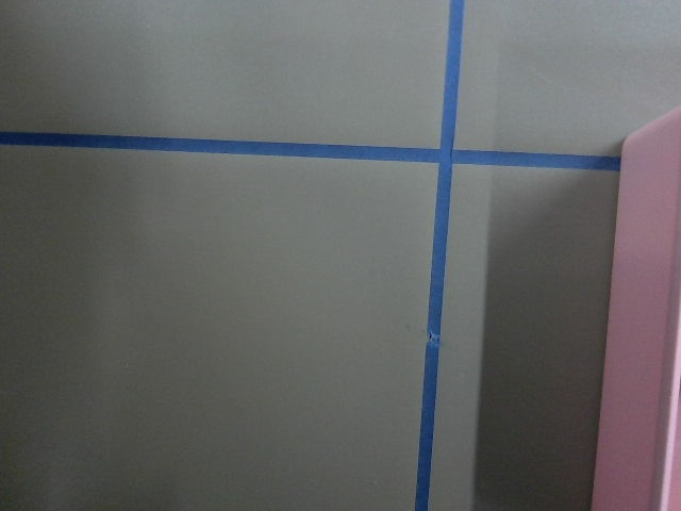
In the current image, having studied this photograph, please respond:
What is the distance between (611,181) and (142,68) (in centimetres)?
35.4

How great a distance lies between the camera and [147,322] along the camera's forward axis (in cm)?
38.7

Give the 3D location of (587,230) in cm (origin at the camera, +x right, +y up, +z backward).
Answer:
(17.6, 2.0, -35.4)

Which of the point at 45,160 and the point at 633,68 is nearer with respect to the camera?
the point at 633,68

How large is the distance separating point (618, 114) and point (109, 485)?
0.478 metres

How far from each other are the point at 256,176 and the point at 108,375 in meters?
0.197

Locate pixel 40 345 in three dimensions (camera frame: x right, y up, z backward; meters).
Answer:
(-0.240, -0.070, -0.395)

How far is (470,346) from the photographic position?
0.366 metres

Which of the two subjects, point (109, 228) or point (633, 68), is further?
point (109, 228)

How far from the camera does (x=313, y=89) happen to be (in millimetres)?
364

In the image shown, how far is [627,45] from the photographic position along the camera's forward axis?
34.2cm

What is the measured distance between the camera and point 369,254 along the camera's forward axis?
0.369 metres

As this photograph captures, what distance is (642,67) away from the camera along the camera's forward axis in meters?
0.343

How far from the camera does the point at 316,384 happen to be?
1.241 feet

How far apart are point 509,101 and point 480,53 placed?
0.130 ft

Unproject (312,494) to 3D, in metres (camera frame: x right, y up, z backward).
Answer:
(-0.022, -0.183, -0.383)

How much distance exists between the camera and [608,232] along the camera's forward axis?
35.2cm

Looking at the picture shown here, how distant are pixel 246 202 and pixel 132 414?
191mm

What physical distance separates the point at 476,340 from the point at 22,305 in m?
0.356

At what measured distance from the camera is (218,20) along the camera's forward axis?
1.204ft
